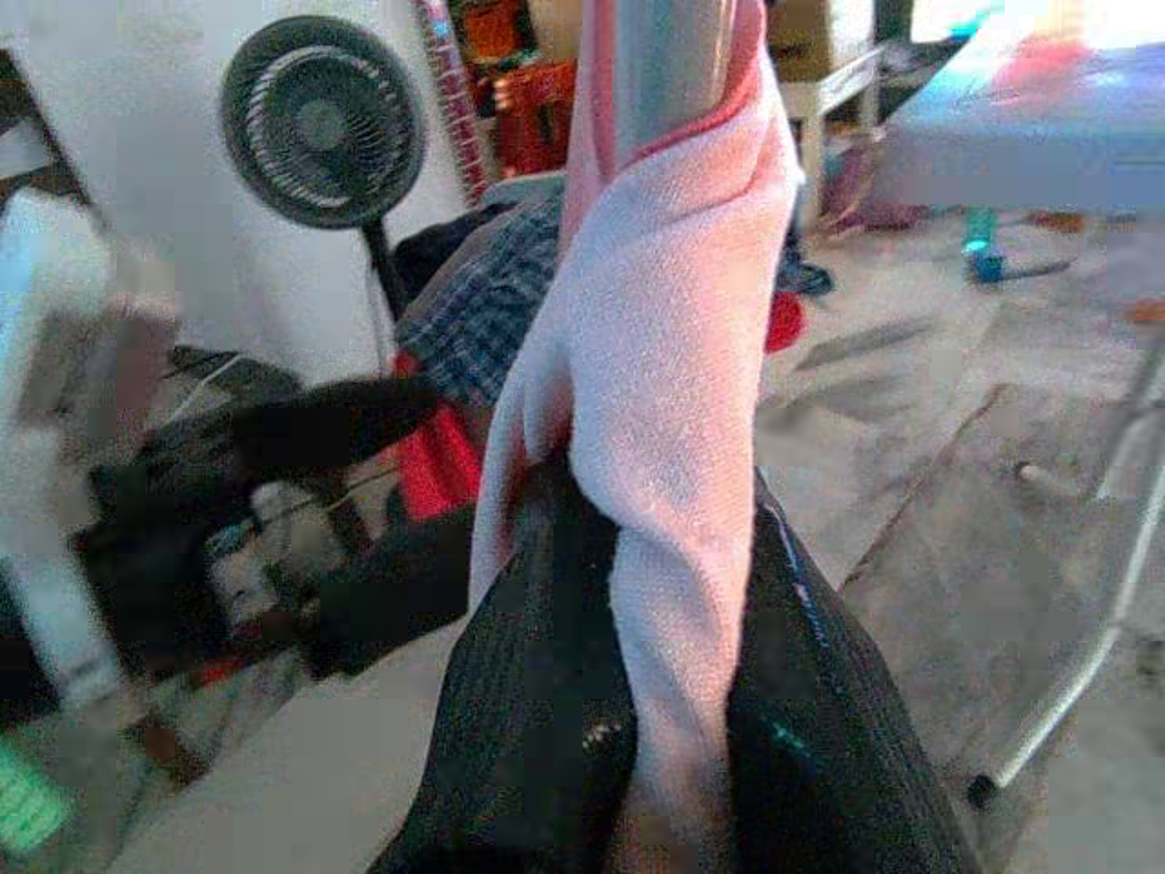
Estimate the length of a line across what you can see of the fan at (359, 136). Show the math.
True span ≈ 22.6 cm
Edges: (288, 217), (409, 82)
Apparent span = √((409 − 288)² + (217 − 82)²) = 181 px
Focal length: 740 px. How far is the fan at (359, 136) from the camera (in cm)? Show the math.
Distance from the camera = focal length × true span / apparent span = 740 × 22.6 / 181 = 92.4 cm
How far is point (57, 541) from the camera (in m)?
0.138
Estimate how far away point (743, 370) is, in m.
0.062
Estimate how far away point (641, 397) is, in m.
0.061
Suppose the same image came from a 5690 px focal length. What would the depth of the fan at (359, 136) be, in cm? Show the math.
Distance from the camera = focal length × true span / apparent span = 5690 × 22.6 / 181 = 710.5 cm
